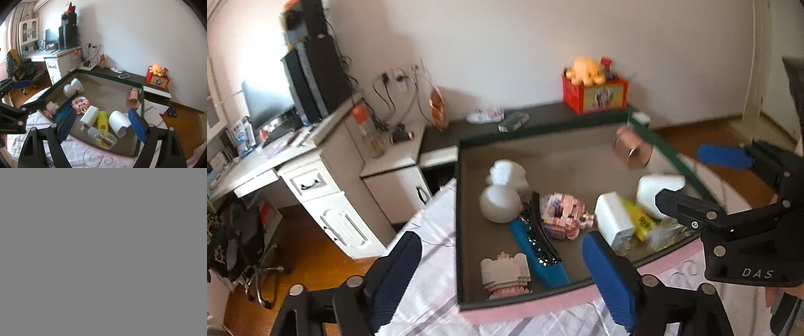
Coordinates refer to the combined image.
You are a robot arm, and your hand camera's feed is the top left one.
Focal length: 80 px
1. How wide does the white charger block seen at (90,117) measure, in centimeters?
roughly 3.1 cm
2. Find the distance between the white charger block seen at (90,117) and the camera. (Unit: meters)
roughly 0.168 m
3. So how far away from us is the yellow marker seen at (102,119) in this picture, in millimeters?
roughly 184 mm
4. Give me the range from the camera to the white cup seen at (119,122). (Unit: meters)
roughly 0.153 m
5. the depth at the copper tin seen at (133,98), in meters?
roughly 0.218 m
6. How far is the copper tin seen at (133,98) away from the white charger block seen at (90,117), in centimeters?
roughly 13.3 cm
